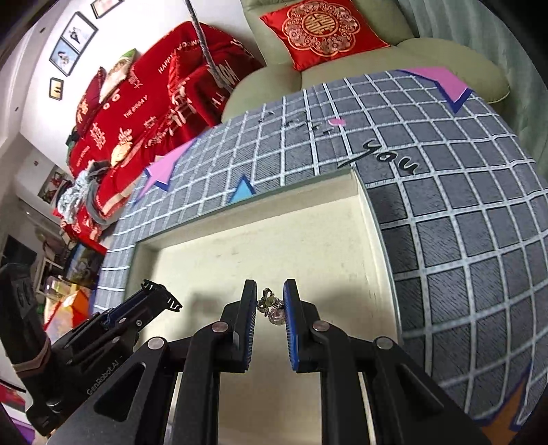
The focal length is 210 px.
> Farther one, the tray at [370, 219] or point [117, 216]?
That's point [117, 216].
> Now find how far the tray at [370, 219] is from point [117, 216].
Approximately 180.6 cm.
> Tell me if point [412, 119] is nearer to the camera than 43 cm. Reply YES or NO.
YES
> Estimate how far from the lens point [135, 109] is.
Close to 119.1 cm.
> Point [94, 169] or point [442, 283], which one's closer?
Point [442, 283], I think.
